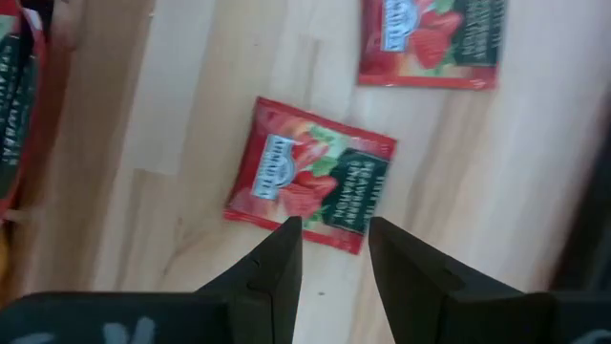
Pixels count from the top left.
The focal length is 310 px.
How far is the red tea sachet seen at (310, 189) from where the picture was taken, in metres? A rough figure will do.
around 0.16 metres

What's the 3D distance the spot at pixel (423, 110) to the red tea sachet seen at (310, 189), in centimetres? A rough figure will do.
around 7 centimetres

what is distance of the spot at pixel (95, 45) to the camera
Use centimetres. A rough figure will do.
around 15 centimetres

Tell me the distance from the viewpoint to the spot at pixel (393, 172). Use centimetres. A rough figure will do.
around 17 centimetres

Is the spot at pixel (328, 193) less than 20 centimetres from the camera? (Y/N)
Y

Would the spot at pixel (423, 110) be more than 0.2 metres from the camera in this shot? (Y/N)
N

